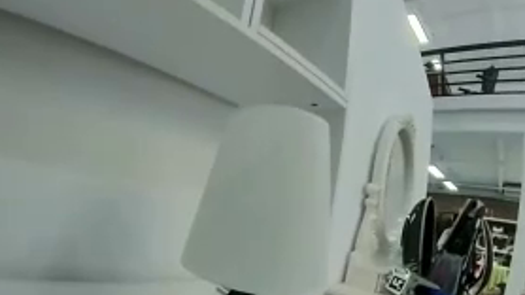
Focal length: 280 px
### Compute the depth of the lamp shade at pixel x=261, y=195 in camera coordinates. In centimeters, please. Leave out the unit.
25.8

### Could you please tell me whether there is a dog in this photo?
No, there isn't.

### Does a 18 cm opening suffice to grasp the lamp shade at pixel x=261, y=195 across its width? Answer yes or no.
Yes

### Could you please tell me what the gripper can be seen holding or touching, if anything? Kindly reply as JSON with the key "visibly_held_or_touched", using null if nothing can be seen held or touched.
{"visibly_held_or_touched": null}

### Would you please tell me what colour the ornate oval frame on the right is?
It's white.

